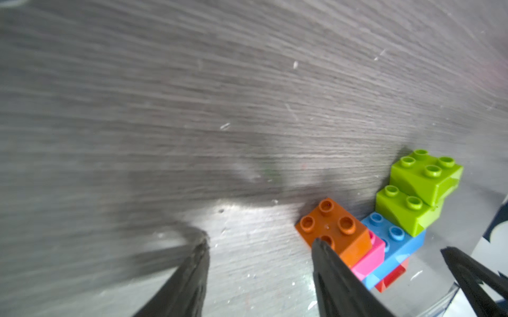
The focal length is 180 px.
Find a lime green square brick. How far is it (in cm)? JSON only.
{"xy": [426, 176], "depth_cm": 12.5}
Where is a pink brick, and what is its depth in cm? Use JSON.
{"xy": [371, 261], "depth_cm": 10.6}
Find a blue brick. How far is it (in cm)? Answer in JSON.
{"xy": [403, 245], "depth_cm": 12.5}
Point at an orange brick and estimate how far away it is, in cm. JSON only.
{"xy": [330, 223], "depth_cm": 10.8}
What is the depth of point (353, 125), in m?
0.11
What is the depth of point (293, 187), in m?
0.11
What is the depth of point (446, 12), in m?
0.11
